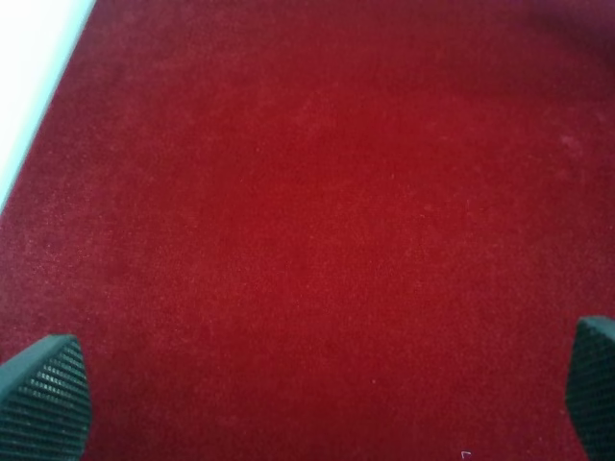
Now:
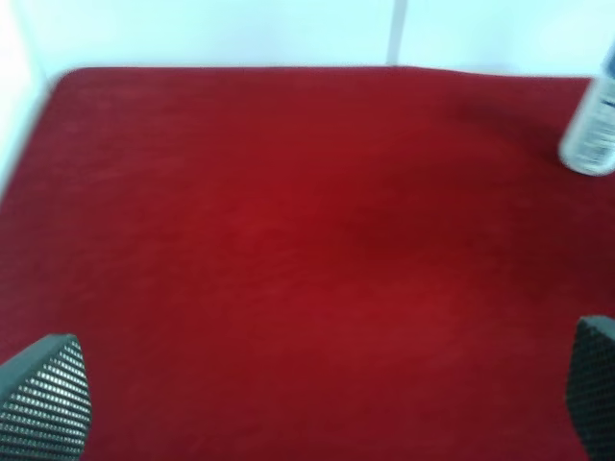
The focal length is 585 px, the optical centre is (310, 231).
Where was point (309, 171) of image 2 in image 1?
[371, 73]
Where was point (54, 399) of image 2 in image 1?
on the gripper
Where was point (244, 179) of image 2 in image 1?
[302, 77]
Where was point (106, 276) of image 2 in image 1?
[160, 164]
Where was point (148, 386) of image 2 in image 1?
[200, 270]
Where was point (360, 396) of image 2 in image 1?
[413, 295]
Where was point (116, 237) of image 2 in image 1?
[171, 128]
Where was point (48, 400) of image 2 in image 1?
on the gripper
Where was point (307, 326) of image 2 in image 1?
[361, 225]
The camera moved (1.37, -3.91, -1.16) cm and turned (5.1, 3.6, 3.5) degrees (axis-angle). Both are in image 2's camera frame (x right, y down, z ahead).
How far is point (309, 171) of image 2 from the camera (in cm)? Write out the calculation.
Same point in image 1: (371, 73)
Lens distortion: small
Without the rotation = (371, 73) rotated by (-5.1, -3.6, -3.5) degrees = (325, 126)
Parallax in y = 126 - 171 = -45 px
Pixels from centre = 126 - 231 = -105 px
Depth = (focal length · move down - pixels from centre · move ahead) / parallax = (585 · (-3.91) - (-105) · (-1.16)) / (-45) = (-2287.35 - 121.8) / (-45) = -2409.15 / (-45) = 53.5 cm
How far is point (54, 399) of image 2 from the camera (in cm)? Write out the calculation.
Same point in image 1: it moves with the camera, so can't triangulate
Depth ≈ 9.9 cm
